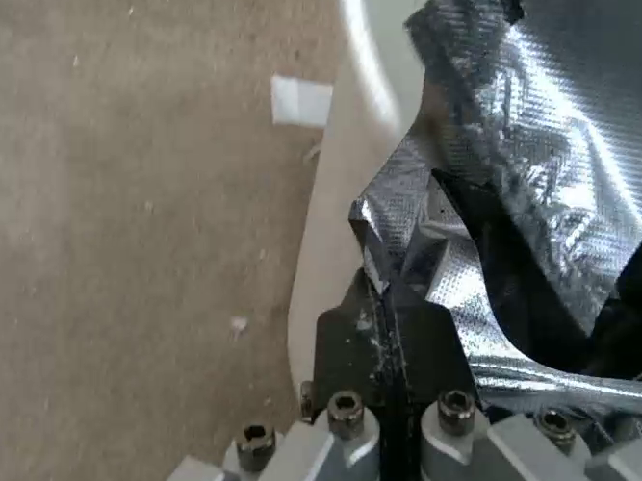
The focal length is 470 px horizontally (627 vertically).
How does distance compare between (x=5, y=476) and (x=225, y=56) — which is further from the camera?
(x=225, y=56)

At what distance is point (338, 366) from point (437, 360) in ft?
0.082

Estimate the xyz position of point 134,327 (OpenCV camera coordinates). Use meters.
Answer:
(-0.157, 0.056, 0.401)

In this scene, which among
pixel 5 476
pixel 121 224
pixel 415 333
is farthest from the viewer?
pixel 121 224

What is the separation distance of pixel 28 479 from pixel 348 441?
13.43 inches

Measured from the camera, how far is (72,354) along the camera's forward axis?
381 millimetres

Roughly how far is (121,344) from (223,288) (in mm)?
92

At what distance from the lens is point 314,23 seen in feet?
1.979

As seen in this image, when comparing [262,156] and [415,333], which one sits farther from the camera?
[262,156]

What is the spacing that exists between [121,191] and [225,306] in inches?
5.06

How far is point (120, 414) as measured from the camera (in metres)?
0.373

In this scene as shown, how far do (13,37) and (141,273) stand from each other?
241 millimetres

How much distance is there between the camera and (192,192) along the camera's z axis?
0.464 metres

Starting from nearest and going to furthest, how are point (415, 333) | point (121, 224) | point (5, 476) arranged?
point (415, 333), point (5, 476), point (121, 224)

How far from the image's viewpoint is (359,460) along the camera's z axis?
96 millimetres

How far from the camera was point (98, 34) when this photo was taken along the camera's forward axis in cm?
51.3

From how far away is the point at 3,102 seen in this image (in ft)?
1.490

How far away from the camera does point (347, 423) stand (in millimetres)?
98

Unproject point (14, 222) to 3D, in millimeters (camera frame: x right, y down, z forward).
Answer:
(-261, -11, 411)

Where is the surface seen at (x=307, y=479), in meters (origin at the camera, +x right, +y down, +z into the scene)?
(-0.002, 0.032, 0.082)

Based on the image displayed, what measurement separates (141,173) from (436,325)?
0.394m

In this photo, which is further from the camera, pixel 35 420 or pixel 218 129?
pixel 218 129

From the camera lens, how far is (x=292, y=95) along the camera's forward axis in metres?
0.545
